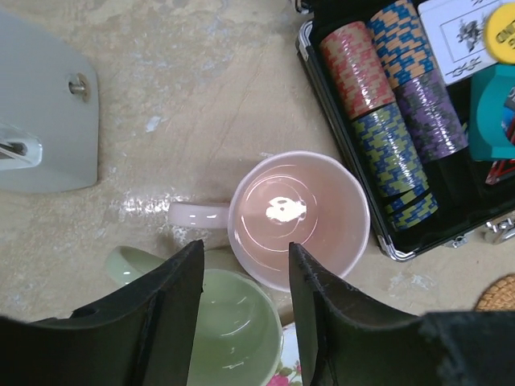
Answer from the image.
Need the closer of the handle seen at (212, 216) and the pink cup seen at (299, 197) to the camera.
the handle
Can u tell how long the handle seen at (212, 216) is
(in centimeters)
3.8 cm
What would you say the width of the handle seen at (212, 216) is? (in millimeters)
14 mm
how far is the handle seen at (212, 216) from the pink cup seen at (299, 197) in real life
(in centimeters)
10.6 cm
